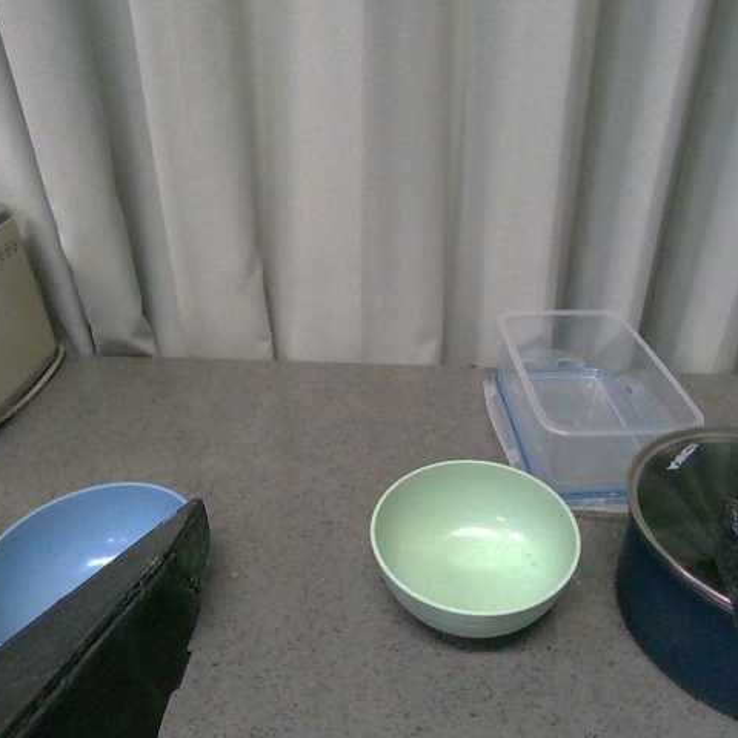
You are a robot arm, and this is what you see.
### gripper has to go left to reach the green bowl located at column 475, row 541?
Nope

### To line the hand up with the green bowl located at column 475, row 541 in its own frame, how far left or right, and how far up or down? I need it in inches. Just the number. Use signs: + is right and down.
[1.8, 10.1]

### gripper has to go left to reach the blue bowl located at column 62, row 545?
Yep

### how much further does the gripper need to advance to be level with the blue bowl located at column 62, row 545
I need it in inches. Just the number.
9.0

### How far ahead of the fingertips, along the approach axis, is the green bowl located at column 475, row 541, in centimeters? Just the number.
24.9

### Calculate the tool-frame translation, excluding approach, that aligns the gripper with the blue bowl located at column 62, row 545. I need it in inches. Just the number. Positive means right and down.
[-9.5, 9.5]

